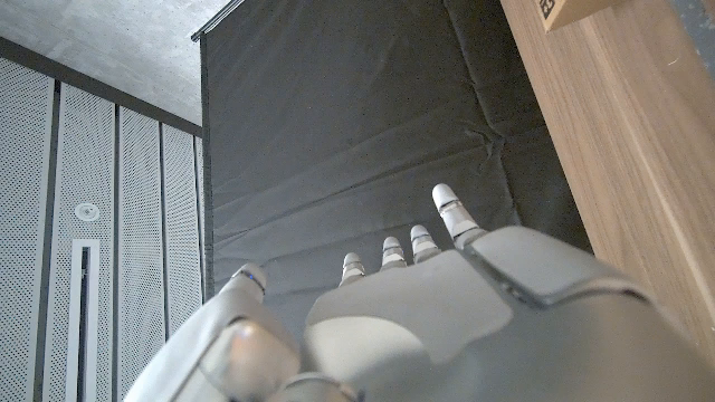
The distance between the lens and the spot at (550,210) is 43.5 cm.
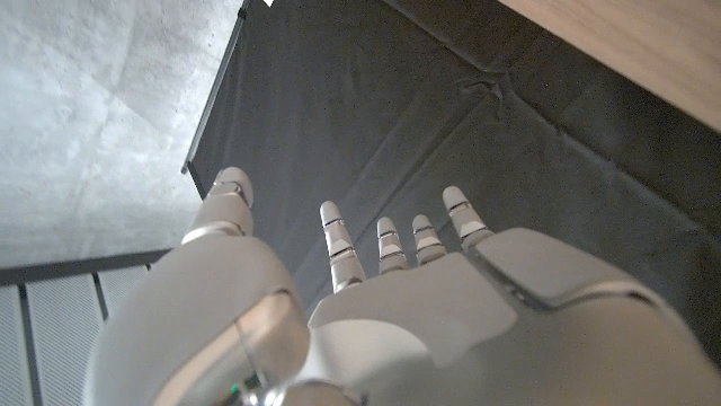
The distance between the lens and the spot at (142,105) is 87.6 cm.
